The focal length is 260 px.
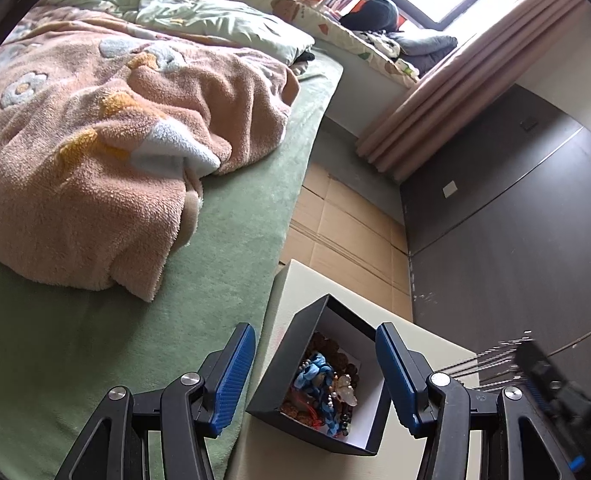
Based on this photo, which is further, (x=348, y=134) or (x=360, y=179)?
(x=348, y=134)

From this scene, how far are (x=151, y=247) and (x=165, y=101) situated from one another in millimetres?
176

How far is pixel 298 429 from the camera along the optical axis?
0.524 ft

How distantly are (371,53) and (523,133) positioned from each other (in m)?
0.945

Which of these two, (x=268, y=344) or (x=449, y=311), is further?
(x=449, y=311)

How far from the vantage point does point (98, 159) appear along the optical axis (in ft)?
0.470

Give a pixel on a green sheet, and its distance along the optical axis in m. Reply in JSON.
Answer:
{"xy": [235, 227], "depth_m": 0.289}

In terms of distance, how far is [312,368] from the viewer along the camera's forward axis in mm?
191

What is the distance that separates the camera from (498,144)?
3.339ft

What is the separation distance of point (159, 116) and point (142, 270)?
12.7 cm

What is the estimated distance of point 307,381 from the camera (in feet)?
0.620

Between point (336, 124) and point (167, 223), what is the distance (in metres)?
1.645

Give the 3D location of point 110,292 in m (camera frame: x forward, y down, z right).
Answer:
(0.180, 0.041, -0.159)

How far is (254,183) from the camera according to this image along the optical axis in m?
0.347

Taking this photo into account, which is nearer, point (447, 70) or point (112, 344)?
point (112, 344)

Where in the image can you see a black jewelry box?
(295,373)

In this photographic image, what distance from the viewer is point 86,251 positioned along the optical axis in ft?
0.478

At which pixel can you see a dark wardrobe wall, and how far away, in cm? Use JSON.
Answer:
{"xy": [525, 227], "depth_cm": 72.2}

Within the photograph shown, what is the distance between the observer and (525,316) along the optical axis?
582 mm

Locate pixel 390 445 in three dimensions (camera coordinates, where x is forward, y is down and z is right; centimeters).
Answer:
(22.4, 24.1, 10.9)

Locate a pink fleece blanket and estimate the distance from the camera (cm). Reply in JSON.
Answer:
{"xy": [111, 142], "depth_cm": 15.0}
